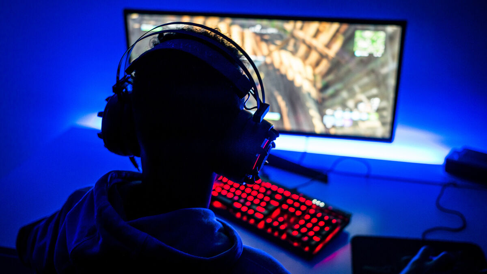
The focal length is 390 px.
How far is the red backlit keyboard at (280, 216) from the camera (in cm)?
102.1
